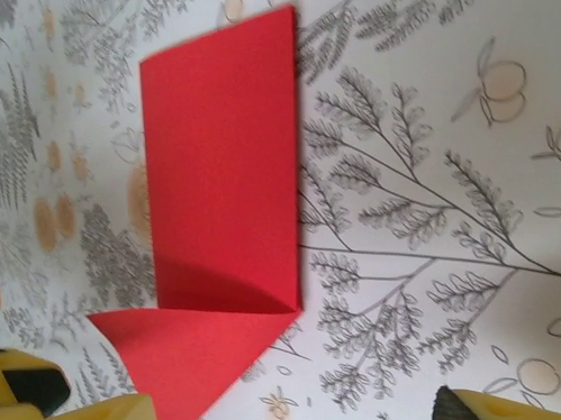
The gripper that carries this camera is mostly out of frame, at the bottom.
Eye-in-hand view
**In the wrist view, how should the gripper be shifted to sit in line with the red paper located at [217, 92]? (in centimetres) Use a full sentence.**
Getting the TCP in line with the red paper takes 2.8 cm to the left and 5.4 cm up.

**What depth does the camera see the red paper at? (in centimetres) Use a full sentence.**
Relative to the camera, the red paper sits at a depth of 16.5 cm.

